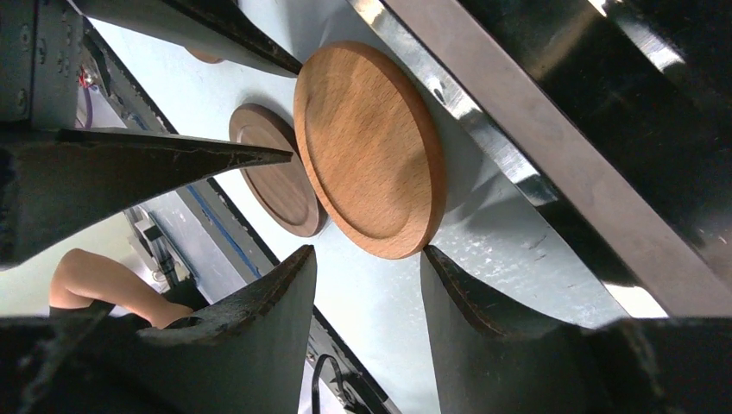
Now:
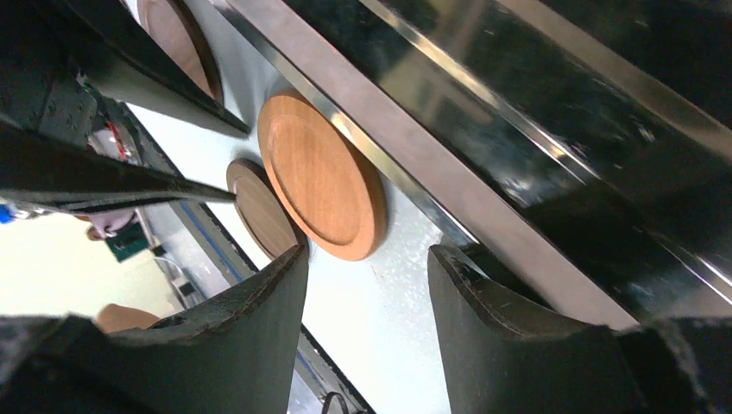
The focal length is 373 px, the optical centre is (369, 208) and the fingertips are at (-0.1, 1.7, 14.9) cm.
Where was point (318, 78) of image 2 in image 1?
[412, 18]
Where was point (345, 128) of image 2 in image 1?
[440, 87]
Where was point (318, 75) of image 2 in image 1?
[412, 14]
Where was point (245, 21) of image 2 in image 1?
out of view
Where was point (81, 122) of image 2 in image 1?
[72, 56]
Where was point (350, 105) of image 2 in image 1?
[453, 59]
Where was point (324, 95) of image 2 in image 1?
[419, 42]
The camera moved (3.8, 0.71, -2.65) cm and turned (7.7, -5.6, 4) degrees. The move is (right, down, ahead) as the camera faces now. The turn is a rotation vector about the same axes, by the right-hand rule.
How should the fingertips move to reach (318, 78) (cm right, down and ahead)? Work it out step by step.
In image 1: (412, 18)
Lens distortion: small
Without the rotation = (412, 18) rotated by (-7.7, 5.6, -4) degrees = (435, 72)
Shift in x = 435 - 318 = 117 px
Pixels from centre = 435 - 369 = 66 px
Depth = (focal length * move right - pixels from centre * move ahead) / shift = (373 * 3.8 - 66 * (-2.65)) / 117 = (1417.4 - (-174.9)) / 117 = 1592.3 / 117 = 13.6 cm
Right of the camera = (x - centre x) * depth / focal length = (318 - 369) * 13.6 / 373 = -1.9 cm
Down from the camera = (y - centre y) * depth / focal length = (78 - 208) * 13.6 / 373 = -4.7 cm
From the fingertips = (right, down, depth) - fingertips = (-1.9, -4.7, 13.6) - (-0.1, 1.7, 14.9) = (-1.8, -6.4, -1.3) cm
Between the fingers? no
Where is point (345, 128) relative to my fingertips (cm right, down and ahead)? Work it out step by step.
In image 1: (440, 87)
Lens distortion: small
Without the rotation = (440, 87) rotated by (-7.7, 5.6, -4) degrees = (469, 133)
Shift in x = 469 - 345 = 124 px
Pixels from centre = 469 - 369 = 100 px
Depth = (focal length * move right - pixels from centre * move ahead) / shift = (373 * 3.8 - 100 * (-2.65)) / 124 = (1417.4 - (-265)) / 124 = 1682.4 / 124 = 13.6 cm
Right of the camera = (x - centre x) * depth / focal length = (345 - 369) * 13.6 / 373 = -0.9 cm
Down from the camera = (y - centre y) * depth / focal length = (128 - 208) * 13.6 / 373 = -2.9 cm
From the fingertips = (right, down, depth) - fingertips = (-0.9, -2.9, 13.6) - (-0.1, 1.7, 14.9) = (-0.8, -4.6, -1.3) cm
Between the fingers? no
